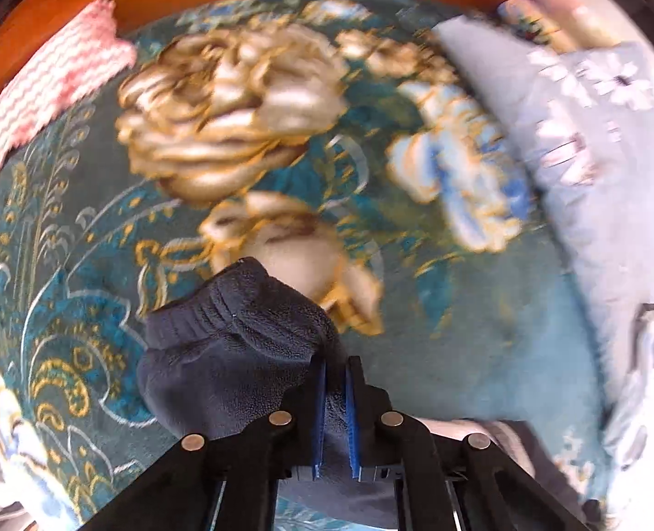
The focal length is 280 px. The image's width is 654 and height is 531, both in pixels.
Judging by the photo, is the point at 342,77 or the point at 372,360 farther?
the point at 342,77

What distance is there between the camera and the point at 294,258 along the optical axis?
179 millimetres

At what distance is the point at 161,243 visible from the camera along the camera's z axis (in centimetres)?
15.6

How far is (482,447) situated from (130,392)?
0.591 feet

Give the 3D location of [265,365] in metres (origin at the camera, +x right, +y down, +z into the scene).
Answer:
(-0.028, 0.045, 0.122)

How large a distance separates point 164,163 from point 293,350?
15.4cm

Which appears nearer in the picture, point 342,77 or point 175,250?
point 175,250

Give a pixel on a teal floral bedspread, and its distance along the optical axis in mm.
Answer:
(280, 126), 195 mm

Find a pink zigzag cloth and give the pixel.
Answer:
[51,89]

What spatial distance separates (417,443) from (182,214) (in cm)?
17.5

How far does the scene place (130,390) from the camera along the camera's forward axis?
0.13 meters

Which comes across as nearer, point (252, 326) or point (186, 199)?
point (252, 326)

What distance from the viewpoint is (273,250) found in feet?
0.58

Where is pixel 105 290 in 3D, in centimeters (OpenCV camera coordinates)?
(-14.0, 1.2, 13.8)

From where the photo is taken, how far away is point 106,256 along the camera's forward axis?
0.465 feet

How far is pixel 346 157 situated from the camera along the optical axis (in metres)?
0.20

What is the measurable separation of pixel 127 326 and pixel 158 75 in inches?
8.39

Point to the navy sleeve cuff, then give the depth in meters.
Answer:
(225, 333), 0.125 meters

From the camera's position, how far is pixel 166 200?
0.16 metres

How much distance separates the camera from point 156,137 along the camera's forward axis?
0.545ft

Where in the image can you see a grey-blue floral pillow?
(579, 126)
